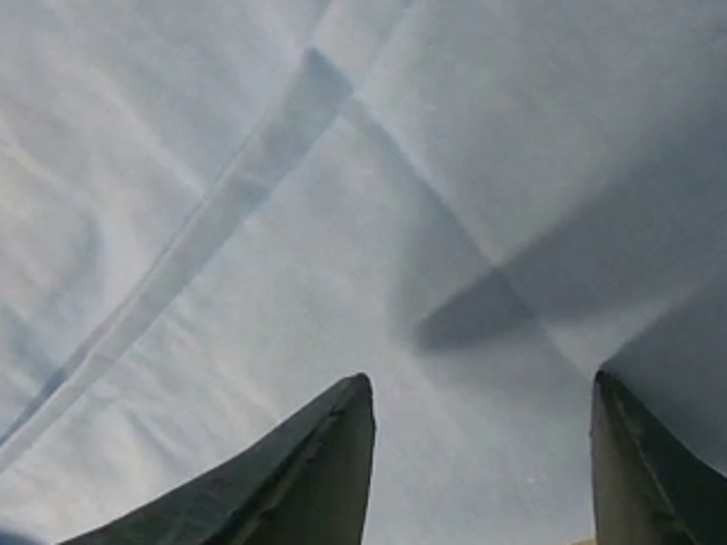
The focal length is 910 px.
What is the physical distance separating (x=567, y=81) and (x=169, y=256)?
0.321ft

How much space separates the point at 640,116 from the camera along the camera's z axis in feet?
0.381

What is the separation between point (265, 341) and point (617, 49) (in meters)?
0.099

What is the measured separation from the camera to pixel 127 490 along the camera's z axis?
247 millimetres

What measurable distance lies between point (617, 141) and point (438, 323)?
5.1cm

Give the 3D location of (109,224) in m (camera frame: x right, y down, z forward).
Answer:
(-0.051, -0.010, 0.194)

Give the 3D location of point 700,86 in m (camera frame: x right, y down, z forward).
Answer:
(0.042, -0.024, 0.109)

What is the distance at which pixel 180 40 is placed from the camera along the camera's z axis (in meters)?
0.156

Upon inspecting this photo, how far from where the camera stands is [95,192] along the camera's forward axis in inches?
7.52

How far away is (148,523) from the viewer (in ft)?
0.299

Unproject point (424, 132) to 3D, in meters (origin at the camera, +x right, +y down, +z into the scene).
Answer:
(0.009, -0.021, 0.137)

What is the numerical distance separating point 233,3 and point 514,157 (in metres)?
0.051

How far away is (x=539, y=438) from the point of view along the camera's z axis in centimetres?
15.8

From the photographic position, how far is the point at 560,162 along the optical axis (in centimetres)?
12.7

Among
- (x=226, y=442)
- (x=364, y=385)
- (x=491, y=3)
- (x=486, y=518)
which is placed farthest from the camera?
(x=226, y=442)

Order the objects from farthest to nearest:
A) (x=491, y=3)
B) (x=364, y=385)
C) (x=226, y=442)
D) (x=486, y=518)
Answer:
(x=226, y=442) → (x=486, y=518) → (x=364, y=385) → (x=491, y=3)

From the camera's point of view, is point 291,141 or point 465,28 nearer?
point 465,28

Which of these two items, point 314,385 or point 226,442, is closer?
point 314,385

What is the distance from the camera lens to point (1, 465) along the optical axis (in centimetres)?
27.0

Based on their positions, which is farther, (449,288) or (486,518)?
(486,518)

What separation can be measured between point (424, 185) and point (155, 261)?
0.237 feet

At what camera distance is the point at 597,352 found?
0.141 meters
